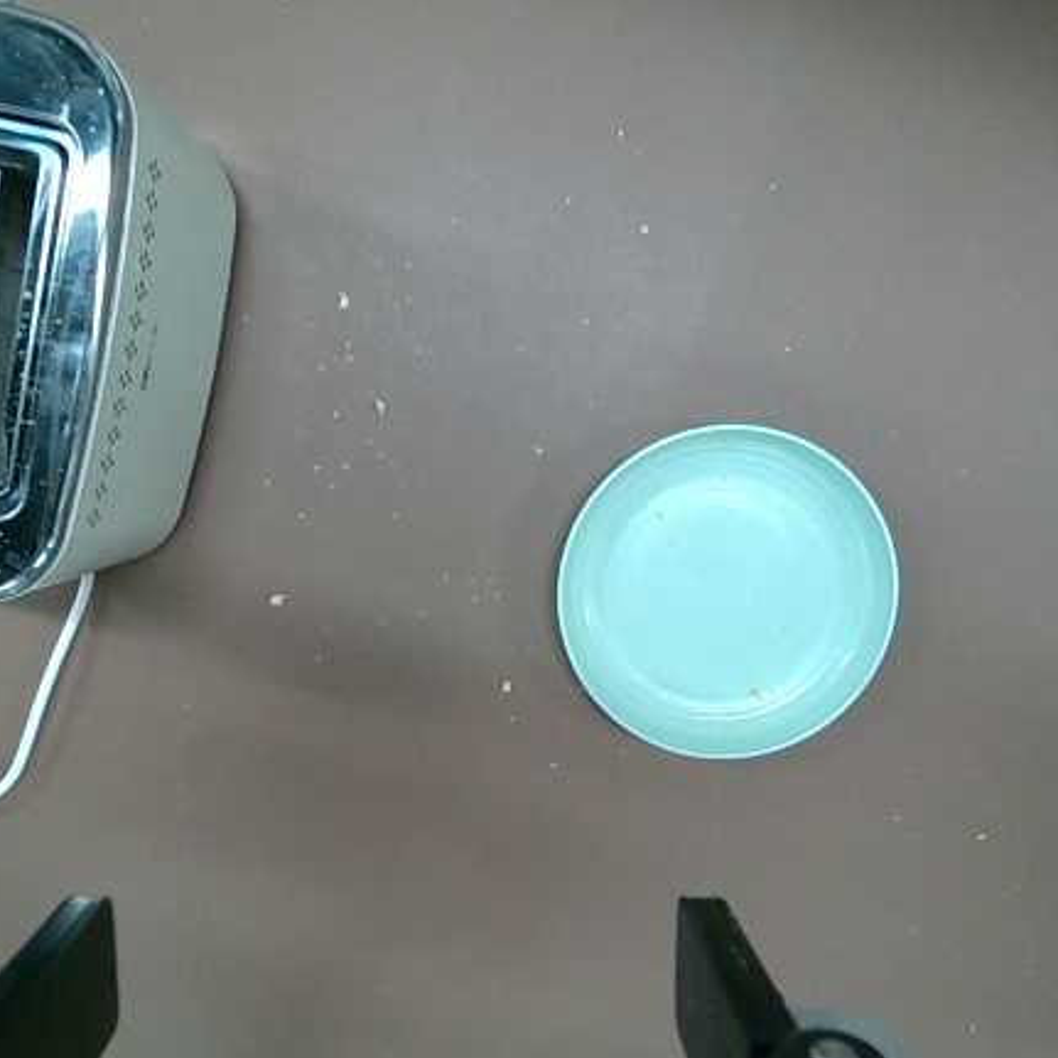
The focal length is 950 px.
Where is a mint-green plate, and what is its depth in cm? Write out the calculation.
Location: (727, 595)
Opposite edges: (558, 591), (897, 591)
Apparent size = 897 − 558 = 339 px
Actual size ≈ 19.9 cm
Distance from the camera = focal length × actual size ÷ apparent size = 950 × 19.9 ÷ 339 = 55.8 cm
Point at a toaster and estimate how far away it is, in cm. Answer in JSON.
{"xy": [23, 462], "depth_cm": 40.1}
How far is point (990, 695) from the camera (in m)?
0.579
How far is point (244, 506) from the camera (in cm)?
58.2
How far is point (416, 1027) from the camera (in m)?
0.620
